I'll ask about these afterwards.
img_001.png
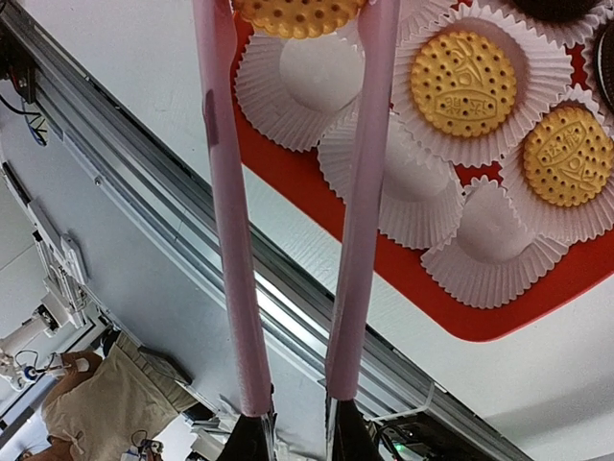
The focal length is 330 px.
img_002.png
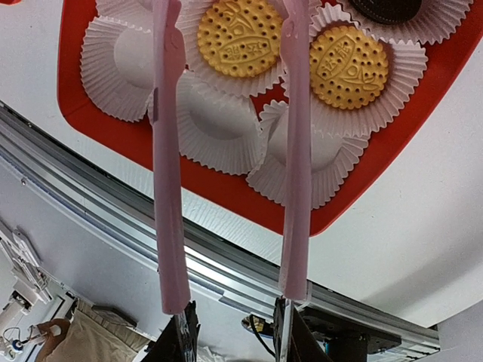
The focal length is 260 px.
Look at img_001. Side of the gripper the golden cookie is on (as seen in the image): right
